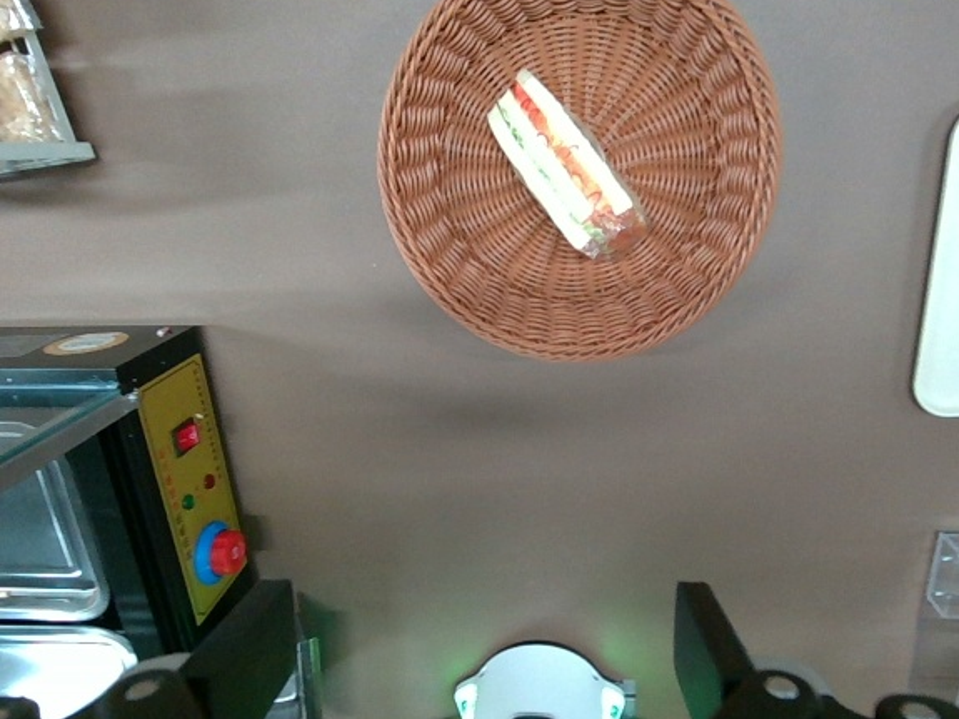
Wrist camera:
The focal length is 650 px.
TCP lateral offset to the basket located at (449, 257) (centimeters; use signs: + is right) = -6
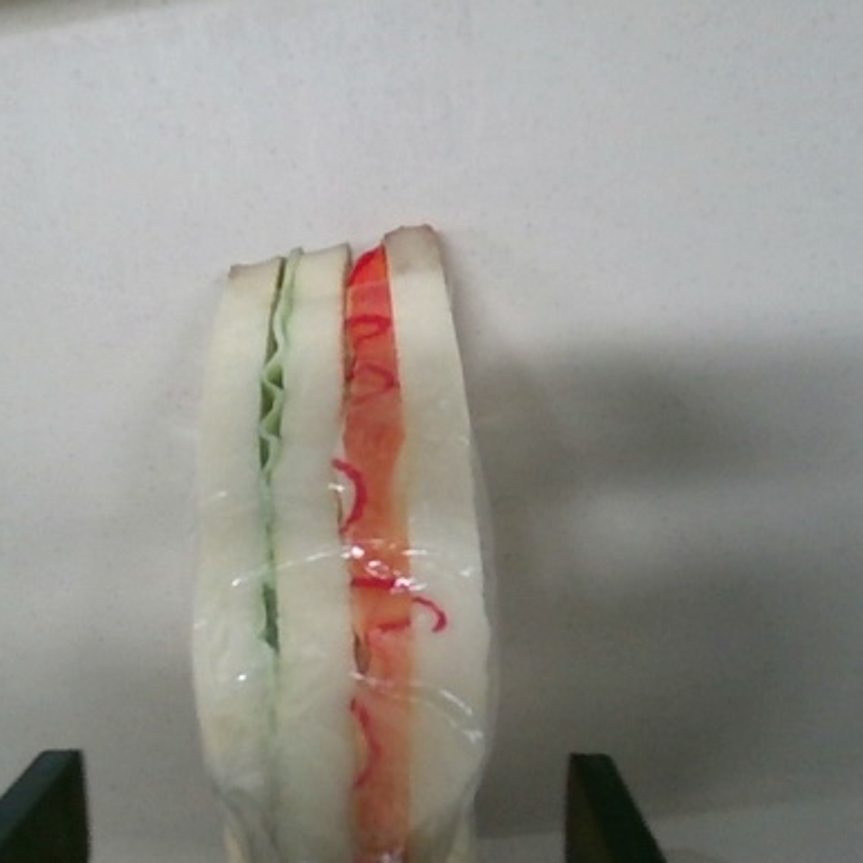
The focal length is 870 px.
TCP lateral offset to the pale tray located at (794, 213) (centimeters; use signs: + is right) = +10
